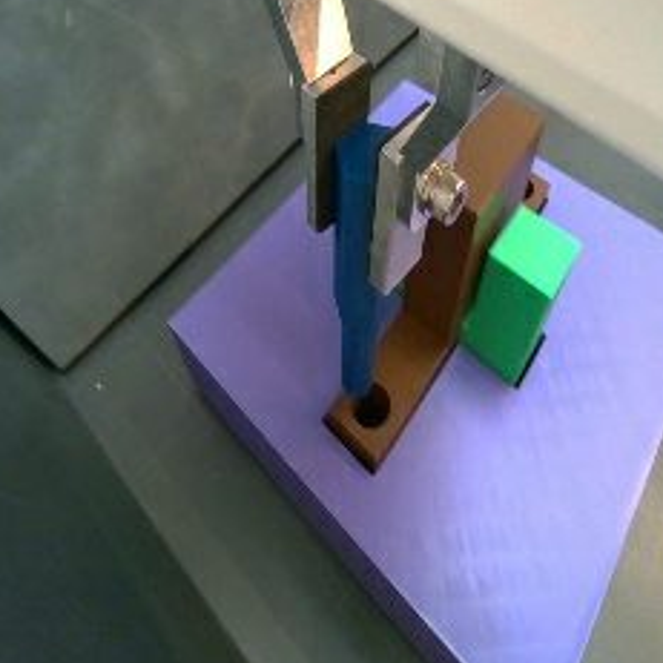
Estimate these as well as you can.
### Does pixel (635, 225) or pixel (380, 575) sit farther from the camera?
Pixel (635, 225)

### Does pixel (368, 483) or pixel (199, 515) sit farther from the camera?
Pixel (199, 515)

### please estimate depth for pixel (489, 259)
19.9 cm

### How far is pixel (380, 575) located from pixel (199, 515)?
11.8 cm

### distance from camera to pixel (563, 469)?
21.1 cm

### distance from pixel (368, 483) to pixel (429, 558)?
3.6 cm

